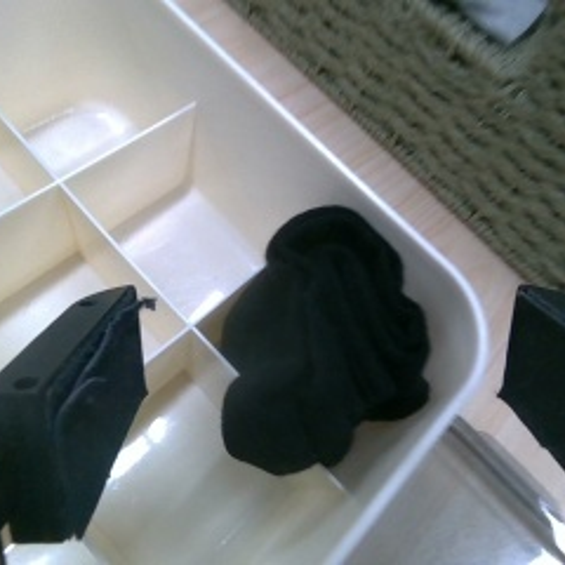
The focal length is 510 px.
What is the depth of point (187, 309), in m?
0.203
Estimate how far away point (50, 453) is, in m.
0.065
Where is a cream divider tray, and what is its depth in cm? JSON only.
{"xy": [17, 135], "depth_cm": 16.6}
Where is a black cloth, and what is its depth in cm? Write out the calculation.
Location: (326, 344)
Edges: (326, 208), (326, 464)
Apparent size = 464 - 208 = 256 px
Physical size: about 7.2 cm
Distance = focal length * physical size / apparent size = 510 * 7.2 / 256 = 14.3 cm
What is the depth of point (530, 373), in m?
0.090
